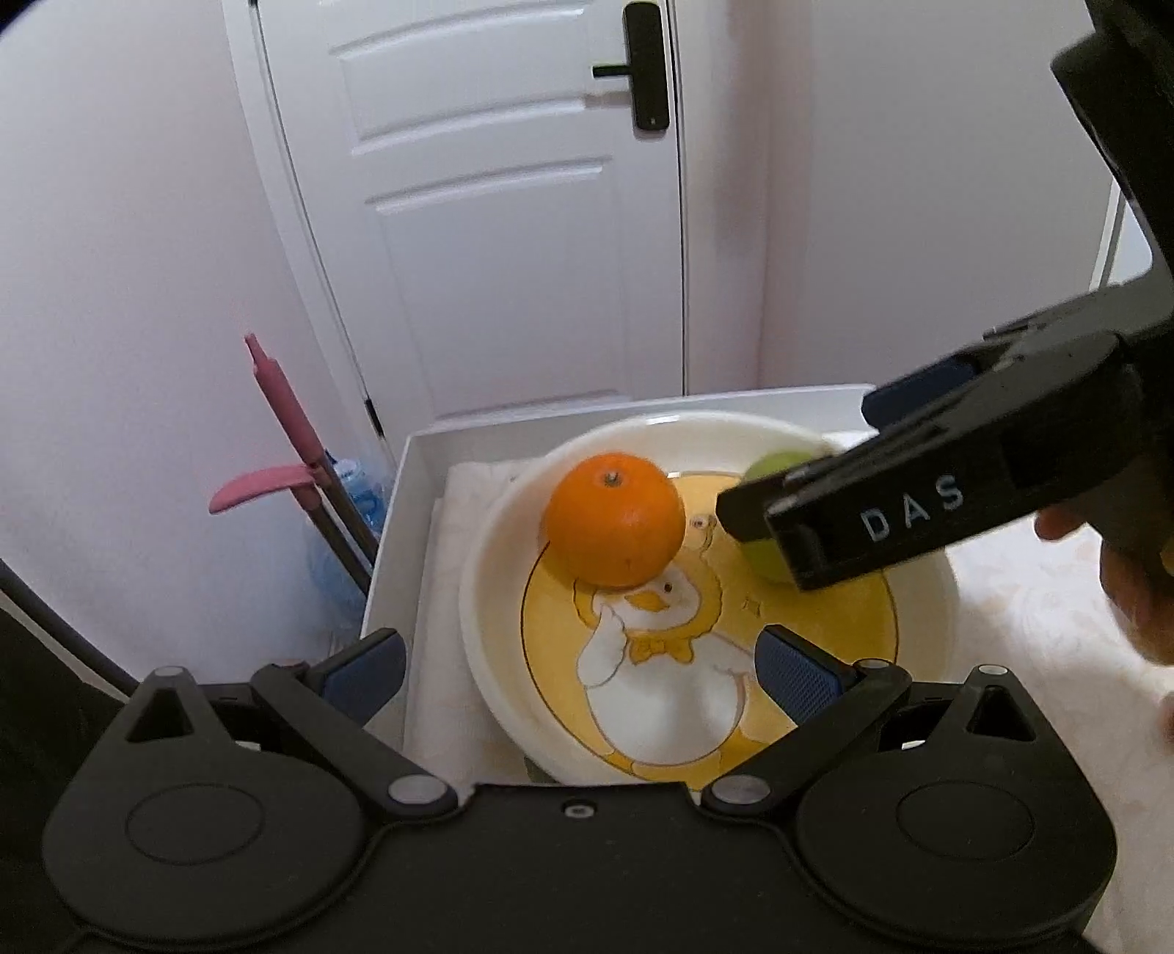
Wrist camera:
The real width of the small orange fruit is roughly 5.5cm.
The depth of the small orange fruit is 21.2cm.
